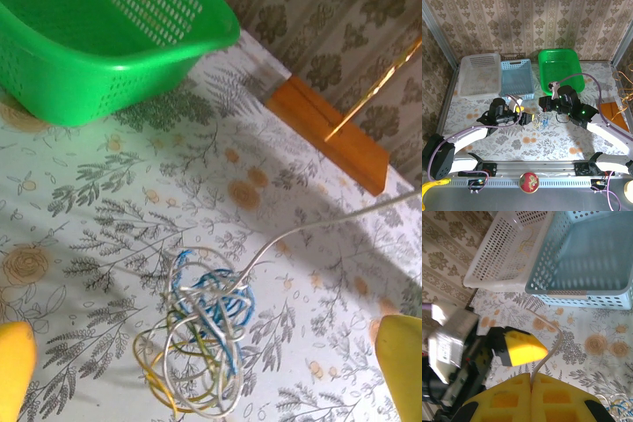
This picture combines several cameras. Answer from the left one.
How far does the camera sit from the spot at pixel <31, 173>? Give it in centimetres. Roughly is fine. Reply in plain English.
It's about 26cm away.

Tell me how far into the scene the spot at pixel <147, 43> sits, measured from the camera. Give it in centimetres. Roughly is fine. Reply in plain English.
It's roughly 42cm from the lens.

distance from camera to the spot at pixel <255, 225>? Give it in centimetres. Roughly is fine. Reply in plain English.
About 35cm.

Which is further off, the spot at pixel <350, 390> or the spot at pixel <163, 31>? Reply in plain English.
It's the spot at pixel <163, 31>.

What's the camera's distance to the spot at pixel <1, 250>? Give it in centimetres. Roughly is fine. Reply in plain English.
Roughly 22cm from the viewpoint.

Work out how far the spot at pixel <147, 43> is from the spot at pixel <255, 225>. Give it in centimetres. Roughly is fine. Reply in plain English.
roughly 26cm

